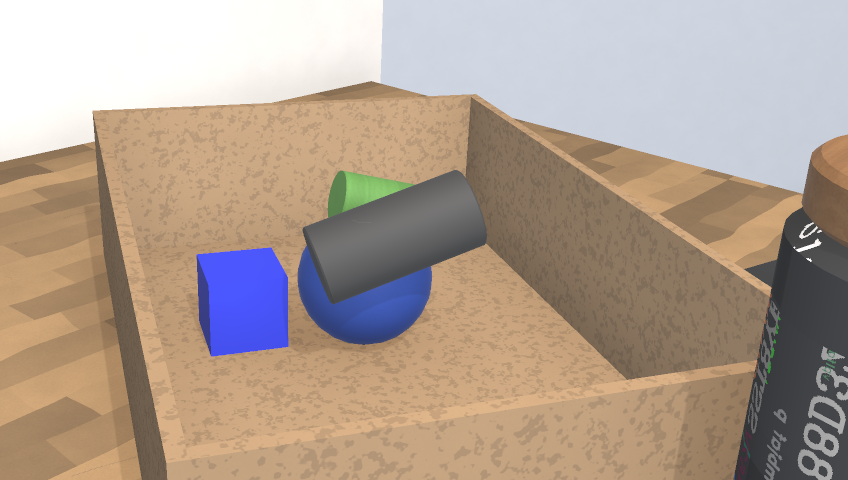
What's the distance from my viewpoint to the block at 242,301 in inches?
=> Approximately 16.3 inches
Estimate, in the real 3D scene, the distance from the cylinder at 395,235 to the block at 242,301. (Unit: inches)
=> Approximately 3.1 inches
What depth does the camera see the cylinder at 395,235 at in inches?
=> Approximately 14.7 inches
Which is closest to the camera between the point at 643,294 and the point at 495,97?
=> The point at 643,294
